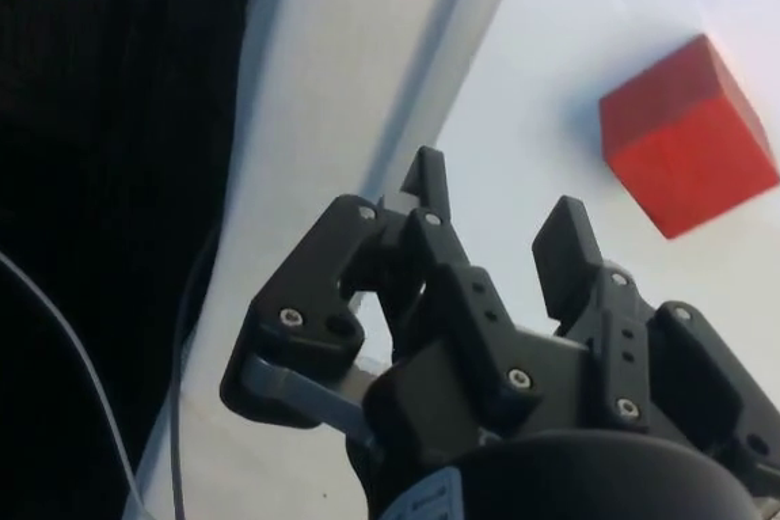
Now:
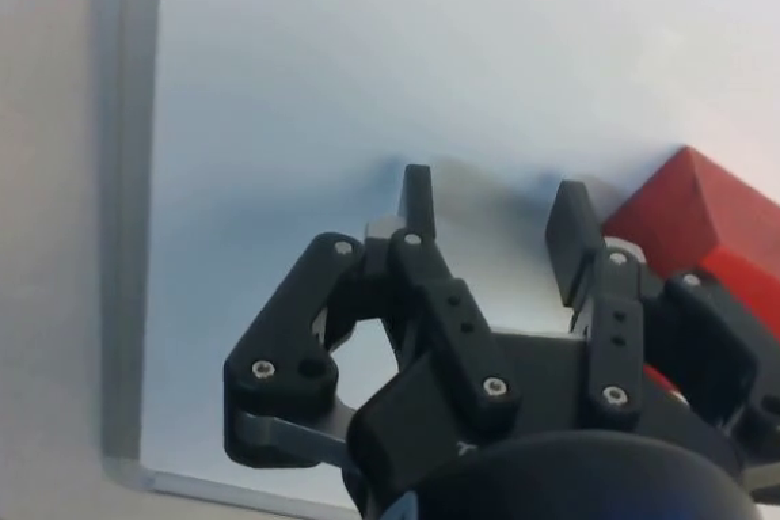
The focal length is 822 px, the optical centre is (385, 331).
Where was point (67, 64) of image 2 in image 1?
[420, 15]
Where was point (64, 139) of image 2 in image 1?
[392, 71]
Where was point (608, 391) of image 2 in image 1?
moved
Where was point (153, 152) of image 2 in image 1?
[460, 89]
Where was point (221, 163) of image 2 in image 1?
[508, 104]
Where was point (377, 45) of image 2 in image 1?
[659, 31]
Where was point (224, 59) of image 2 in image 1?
[543, 26]
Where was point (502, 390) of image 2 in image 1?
moved
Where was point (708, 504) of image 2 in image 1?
on the gripper
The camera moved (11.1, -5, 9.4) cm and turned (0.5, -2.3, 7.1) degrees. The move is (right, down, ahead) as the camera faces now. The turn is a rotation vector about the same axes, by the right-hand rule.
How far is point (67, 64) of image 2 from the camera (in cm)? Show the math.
Same point in image 1: (420, 15)
Lens distortion: small
Corrected for the turn = (420, 15) rotated by (-0.5, 2.3, -7.1) degrees = (414, 19)
Parallax in x = 414 - 67 = 347 px
Pixels from centre = 414 - 385 = 29 px
Depth = (focal length * move right - pixels from centre * move ahead) / parallax = (822 * 11.1 - 29 * 9.4) / 347 = (9124.2 - 272.6) / 347 = 8851.6 / 347 = 25.5 cm
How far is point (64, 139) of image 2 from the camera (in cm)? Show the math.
Same point in image 1: (392, 71)
Lens distortion: small
Corrected for the turn = (392, 71) rotated by (-0.5, 2.3, -7.1) degrees = (393, 78)
Parallax in x = 393 - 64 = 329 px
Pixels from centre = 393 - 385 = 8 px
Depth = (focal length * move right - pixels from centre * move ahead) / parallax = (822 * 11.1 - 8 * 9.4) / 329 = (9124.2 - 75.2) / 329 = 9049 / 329 = 27.5 cm
